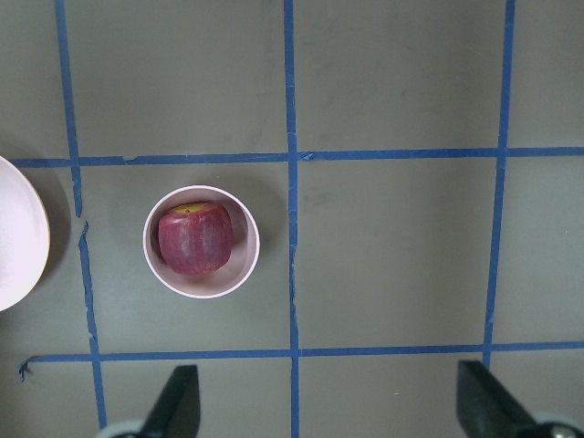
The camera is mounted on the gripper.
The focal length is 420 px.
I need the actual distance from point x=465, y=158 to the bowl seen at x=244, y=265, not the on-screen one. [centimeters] ~27.4 centimeters
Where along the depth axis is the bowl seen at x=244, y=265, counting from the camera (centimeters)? ~46.5 centimeters
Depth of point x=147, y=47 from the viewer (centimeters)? ~44.8 centimeters
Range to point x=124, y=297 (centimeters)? ~50.0 centimeters
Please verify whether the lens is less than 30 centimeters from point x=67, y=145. nope
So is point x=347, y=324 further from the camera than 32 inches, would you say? nope
